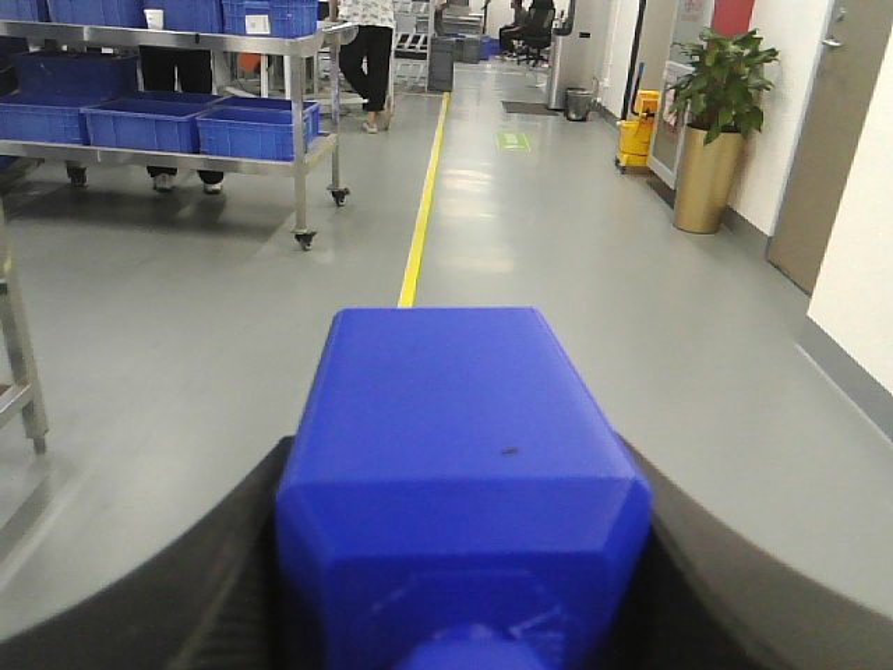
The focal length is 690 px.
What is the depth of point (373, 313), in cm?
15.7
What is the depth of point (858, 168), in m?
2.248
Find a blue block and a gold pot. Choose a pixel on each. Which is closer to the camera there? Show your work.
Blue block: pixel (463, 501), depth ~ 8.8 cm
Gold pot: pixel (708, 166), depth ~ 353.7 cm
Comparison: 8.8 < 353.7
Answer: blue block
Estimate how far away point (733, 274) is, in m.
3.153
